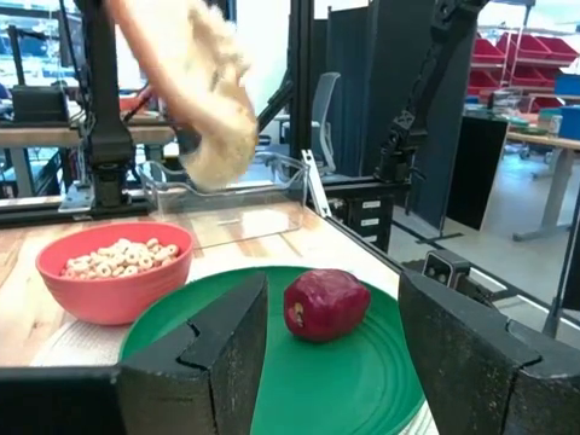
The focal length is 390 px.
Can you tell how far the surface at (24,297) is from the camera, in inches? Roughly 18 inches.
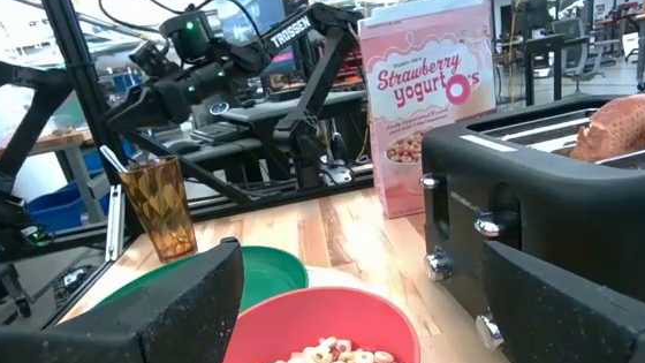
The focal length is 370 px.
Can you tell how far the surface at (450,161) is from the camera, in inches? Roughly 13 inches.
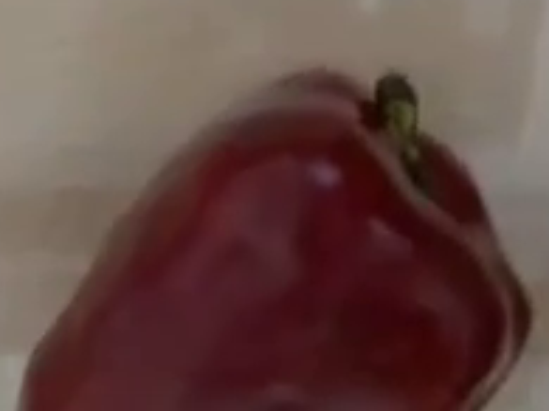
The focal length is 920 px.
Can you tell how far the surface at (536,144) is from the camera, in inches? Roughly 7 inches.
